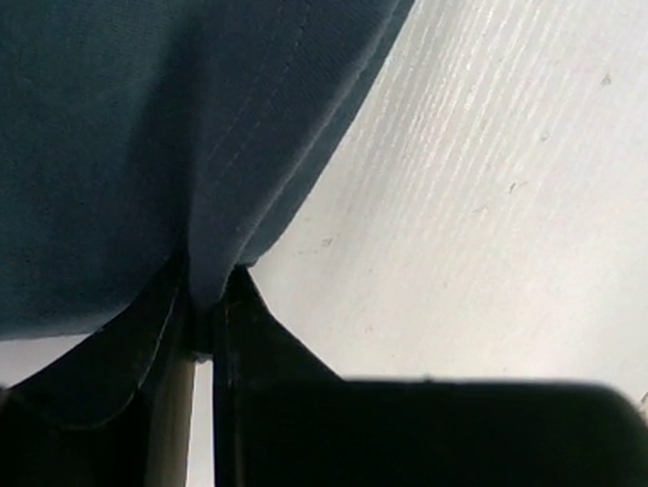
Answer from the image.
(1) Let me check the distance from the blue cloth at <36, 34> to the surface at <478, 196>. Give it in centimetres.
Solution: 11.6
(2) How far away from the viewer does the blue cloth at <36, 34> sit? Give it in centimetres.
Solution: 11.0
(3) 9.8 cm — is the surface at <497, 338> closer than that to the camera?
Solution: No
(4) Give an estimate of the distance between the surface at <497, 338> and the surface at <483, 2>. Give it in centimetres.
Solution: 11.0
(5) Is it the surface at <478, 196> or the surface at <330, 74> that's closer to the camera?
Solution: surface at <330, 74>
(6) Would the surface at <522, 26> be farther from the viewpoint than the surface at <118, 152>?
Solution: Yes
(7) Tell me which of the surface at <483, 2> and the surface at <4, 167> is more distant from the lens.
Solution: surface at <483, 2>
